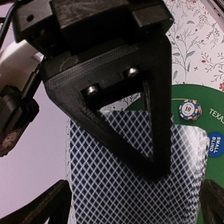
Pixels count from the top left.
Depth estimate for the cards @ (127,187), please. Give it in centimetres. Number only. 8.9
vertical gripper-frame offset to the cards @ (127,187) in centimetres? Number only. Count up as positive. 0.7
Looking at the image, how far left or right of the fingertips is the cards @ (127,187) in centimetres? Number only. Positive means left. 0.5
